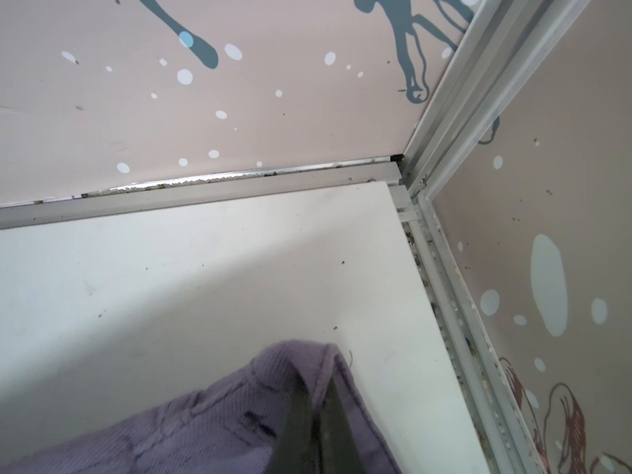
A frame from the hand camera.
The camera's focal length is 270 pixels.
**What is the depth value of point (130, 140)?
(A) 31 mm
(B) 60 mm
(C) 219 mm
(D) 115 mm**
C

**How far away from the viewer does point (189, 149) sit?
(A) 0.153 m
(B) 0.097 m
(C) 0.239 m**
C

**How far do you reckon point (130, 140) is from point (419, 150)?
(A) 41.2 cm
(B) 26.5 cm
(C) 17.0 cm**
B

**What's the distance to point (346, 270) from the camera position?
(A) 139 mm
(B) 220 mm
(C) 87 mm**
B

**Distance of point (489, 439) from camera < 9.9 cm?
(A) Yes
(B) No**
B

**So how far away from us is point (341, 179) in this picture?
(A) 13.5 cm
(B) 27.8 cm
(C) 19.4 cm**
B

